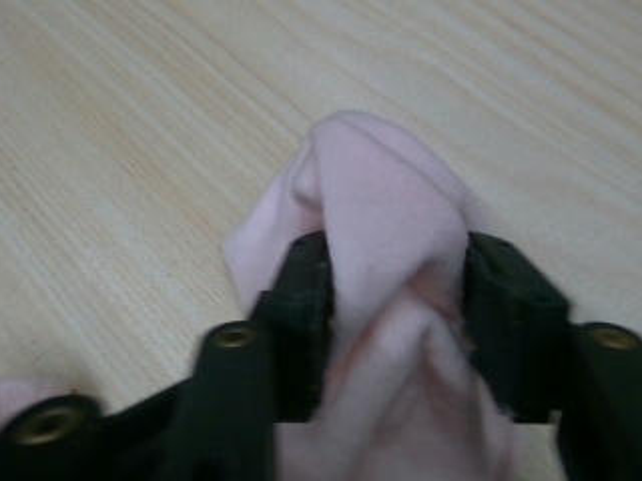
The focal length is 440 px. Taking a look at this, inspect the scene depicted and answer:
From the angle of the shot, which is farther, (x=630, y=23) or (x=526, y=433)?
(x=630, y=23)

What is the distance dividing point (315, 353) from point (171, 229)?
0.080 metres

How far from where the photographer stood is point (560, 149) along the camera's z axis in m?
0.122

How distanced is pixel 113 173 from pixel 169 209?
24 millimetres

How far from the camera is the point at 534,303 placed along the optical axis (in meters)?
0.066

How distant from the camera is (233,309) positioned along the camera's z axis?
12.2 cm

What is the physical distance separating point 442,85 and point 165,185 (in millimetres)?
91

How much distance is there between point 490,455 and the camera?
0.086m

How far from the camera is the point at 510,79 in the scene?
130 mm

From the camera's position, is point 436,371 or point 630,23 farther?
point 630,23

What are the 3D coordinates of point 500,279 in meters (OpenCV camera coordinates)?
(0.032, 0.007, 0.075)

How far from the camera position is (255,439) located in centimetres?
5.0

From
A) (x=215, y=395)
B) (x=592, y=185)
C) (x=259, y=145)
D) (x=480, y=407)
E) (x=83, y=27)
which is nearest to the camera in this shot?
(x=215, y=395)

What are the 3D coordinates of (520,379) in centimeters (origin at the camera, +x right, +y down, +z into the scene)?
(3.3, 2.3, 6.8)

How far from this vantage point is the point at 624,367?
5.7 cm

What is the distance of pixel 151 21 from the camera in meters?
0.158

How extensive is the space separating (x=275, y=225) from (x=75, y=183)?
82 mm

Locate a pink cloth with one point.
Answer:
[378, 181]
